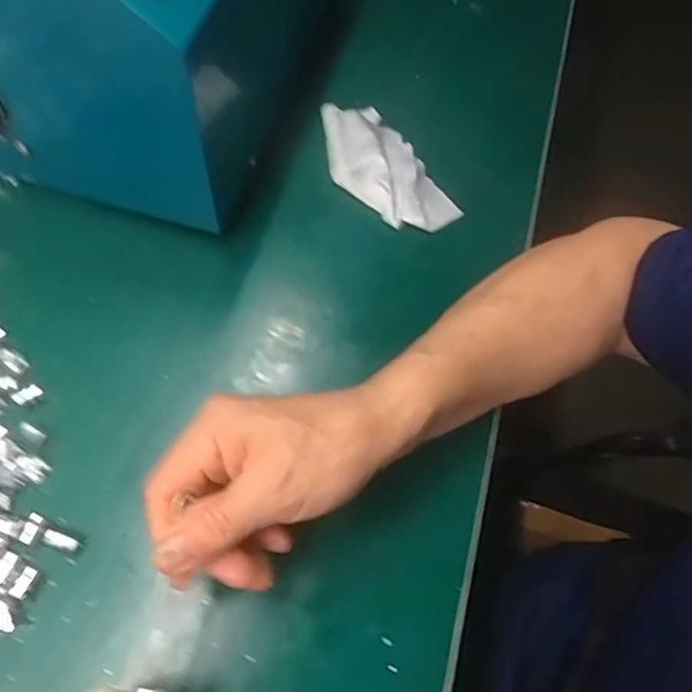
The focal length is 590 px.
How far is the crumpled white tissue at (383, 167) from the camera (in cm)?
46.1
